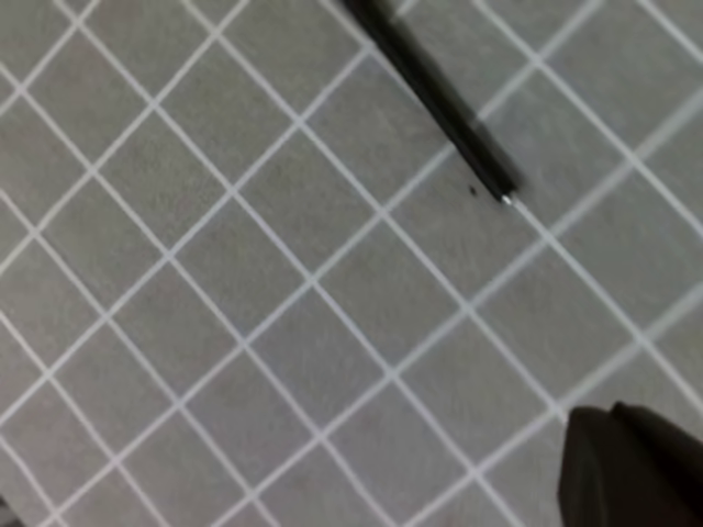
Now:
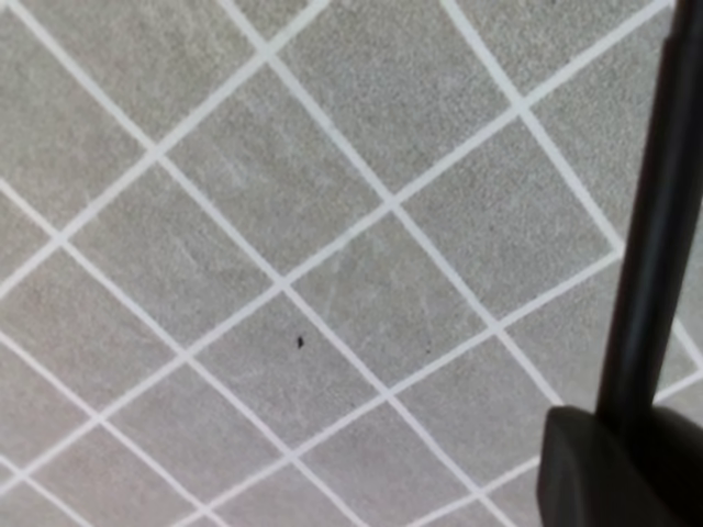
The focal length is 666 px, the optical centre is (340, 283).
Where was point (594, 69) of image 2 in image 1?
out of view
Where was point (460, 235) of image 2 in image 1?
[567, 100]
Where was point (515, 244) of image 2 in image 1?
[610, 104]
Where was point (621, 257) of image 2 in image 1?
[695, 108]
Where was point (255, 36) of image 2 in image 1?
out of view
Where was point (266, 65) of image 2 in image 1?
out of view
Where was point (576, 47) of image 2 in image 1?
out of view
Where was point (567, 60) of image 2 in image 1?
out of view
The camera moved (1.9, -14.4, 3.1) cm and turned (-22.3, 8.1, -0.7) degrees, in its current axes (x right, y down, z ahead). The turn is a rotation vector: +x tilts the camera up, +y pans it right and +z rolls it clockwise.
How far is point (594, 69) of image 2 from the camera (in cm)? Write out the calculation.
Match in image 1: out of view, so can't triangulate
Depth ≈ 16.1 cm
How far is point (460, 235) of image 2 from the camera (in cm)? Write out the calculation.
Match in image 1: (567, 100)
Lens distortion: small
With the camera's turn undone = (567, 100) rotated by (22.3, -8.1, 0.7) degrees = (505, -212)
Shift in y = -212 - 235 = -447 px
Pixels from centre = -212 - 283 = -495 px
Depth = (focal length × move down - pixels from centre × move ahead) / shift = (666 × (-14.4) - (-495) × 3.1) / (-447) = (-9590.4 - (-1534.5)) / (-447) = -8055.9 / (-447) = 18.0 cm
